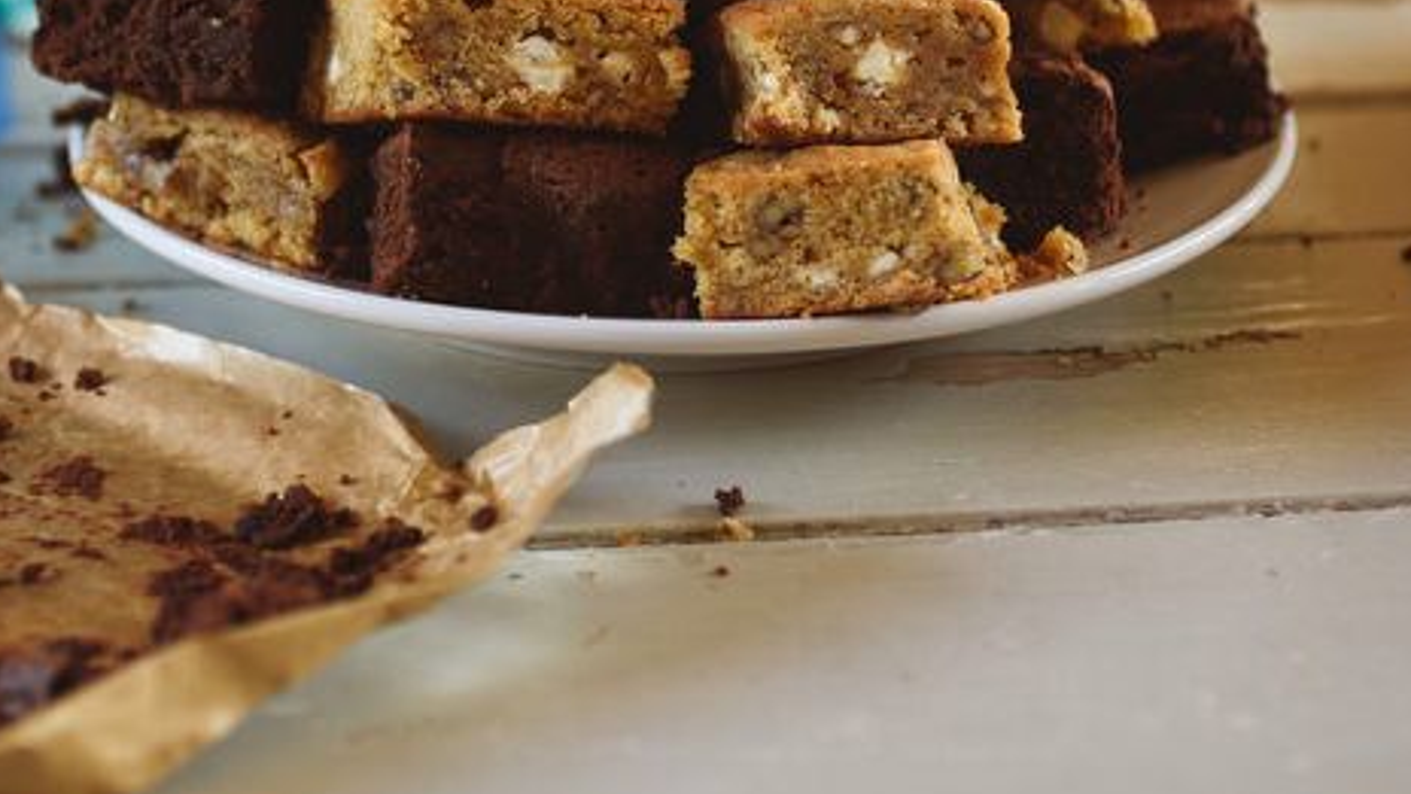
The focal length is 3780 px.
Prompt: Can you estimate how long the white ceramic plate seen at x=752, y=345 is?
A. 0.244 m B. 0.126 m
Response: A. 0.244 m

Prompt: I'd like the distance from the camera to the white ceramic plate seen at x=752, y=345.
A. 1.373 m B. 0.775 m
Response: B. 0.775 m

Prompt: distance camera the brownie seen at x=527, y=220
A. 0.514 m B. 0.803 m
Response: B. 0.803 m

